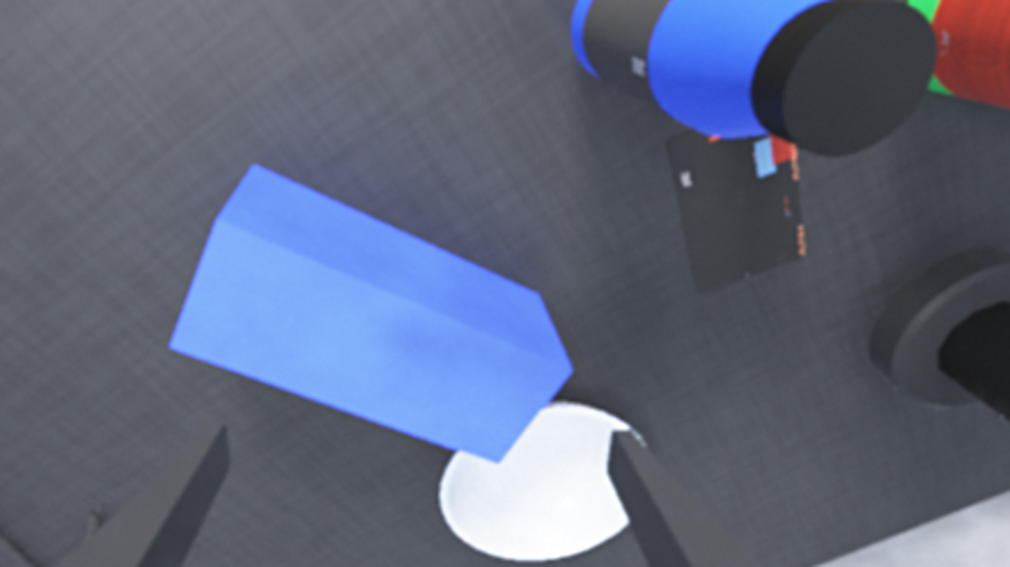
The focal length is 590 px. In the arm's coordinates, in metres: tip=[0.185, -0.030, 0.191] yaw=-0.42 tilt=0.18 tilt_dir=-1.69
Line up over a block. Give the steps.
Block: pixel (370, 320)
Spot straight below the gripper: (403, 204)
Offset right in the picture ≈ -0.014 m
Offset up in the picture ≈ -0.023 m
Picture right, in the arm's axes = (cos(yaw), sin(yaw)) = (cos(-0.42), sin(-0.42)) = (0.913, -0.408)
Picture up, in the arm's axes = (-sin(yaw), cos(yaw)) = (0.408, 0.913)
Move = offset right × picture right + offset up × picture up = -0.014 × (0.913, -0.408) + (-0.023) × (0.408, 0.913) = (-0.022, -0.015) m
Goal = tip + move = (0.185, -0.030) + (-0.022, -0.015) = (0.163, -0.045) m
Length of the move = √((-0.022)² + (-0.015)²) = 0.027 m
Lined up already (within 0.02 m)? 0.027 ≥ 0.02, so no
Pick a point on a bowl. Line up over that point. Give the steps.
Bowl: pixel (538, 490)
Spot straight below the gripper: (403, 204)
Offset right in the picture ≈ 0.082 m
Offset up in the picture ≈ -0.184 m
Picture right, in the arm's axes = (cos(yaw), sin(yaw)) = (cos(-0.42), sin(-0.42)) = (0.913, -0.408)
Picture up, in the arm's axes = (-sin(yaw), cos(yaw)) = (0.408, 0.913)
Move = offset right × picture right + offset up × picture up = 0.082 × (0.913, -0.408) + (-0.184) × (0.408, 0.913) = (0.000, -0.201) m
Goal = tip + move = (0.185, -0.030) + (0.000, -0.201) = (0.185, -0.231) m
Length of the move = √(0.000² + (-0.201)²) = 0.201 m
Lined up already (within 0.02 m)? 0.201 ≥ 0.02, so no
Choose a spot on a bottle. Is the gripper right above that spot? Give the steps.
Bottle: pixel (756, 51)
Spot straight below the gripper: (403, 204)
Offset right in the picture ≈ 0.076 m
Offset up in the picture ≈ 0.080 m
Picture right, in the arm's axes = (cos(yaw), sin(yaw)) = (cos(-0.42), sin(-0.42)) = (0.913, -0.408)
Picture up, in the arm's axes = (-sin(yaw), cos(yaw)) = (0.408, 0.913)
Move = offset right × picture right + offset up × picture up = 0.076 × (0.913, -0.408) + 0.080 × (0.408, 0.913) = (0.102, 0.042) m
Goal = tip + move = (0.185, -0.030) + (0.102, 0.042) = (0.287, 0.012) m
Length of the move = √(0.102² + 0.042²) = 0.110 m
Lined up (within 0.02 m)? 0.110 ≥ 0.02, so no
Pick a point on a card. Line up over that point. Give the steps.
Card: pixel (737, 205)
Spot straight below the gripper: (403, 204)
Offset right in the picture ≈ 0.158 m
Offset up in the picture ≈ -0.002 m
Picture right, in the arm's axes = (cos(yaw), sin(yaw)) = (cos(-0.42), sin(-0.42)) = (0.913, -0.408)
Picture up, in the arm's axes = (-sin(yaw), cos(yaw)) = (0.408, 0.913)
Move = offset right × picture right + offset up × picture up = 0.158 × (0.913, -0.408) + (-0.002) × (0.408, 0.913) = (0.143, -0.066) m
Goal = tip + move = (0.185, -0.030) + (0.143, -0.066) = (0.328, -0.096) m
Length of the move = √(0.143² + (-0.066)²) = 0.157 m
Lined up already (within 0.02 m)? 0.157 ≥ 0.02, so no
